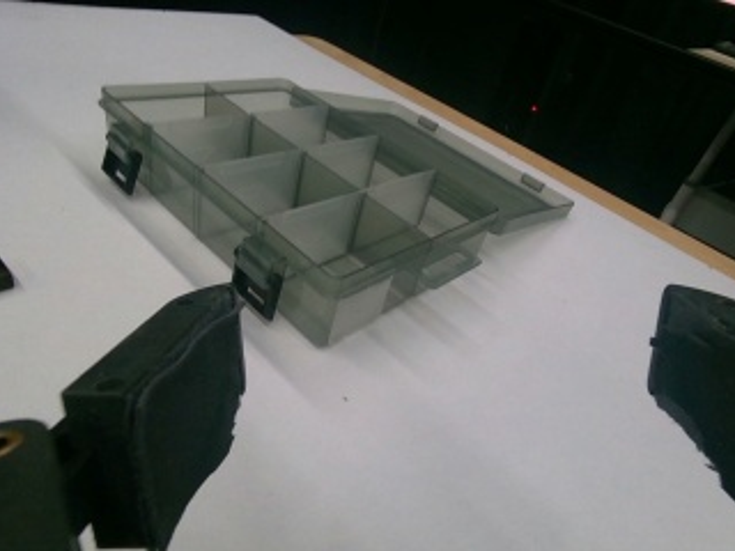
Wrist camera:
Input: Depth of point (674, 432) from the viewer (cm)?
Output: 23.3 cm
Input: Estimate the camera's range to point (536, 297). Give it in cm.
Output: 29.7 cm
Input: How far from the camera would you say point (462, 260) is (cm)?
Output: 28.4 cm
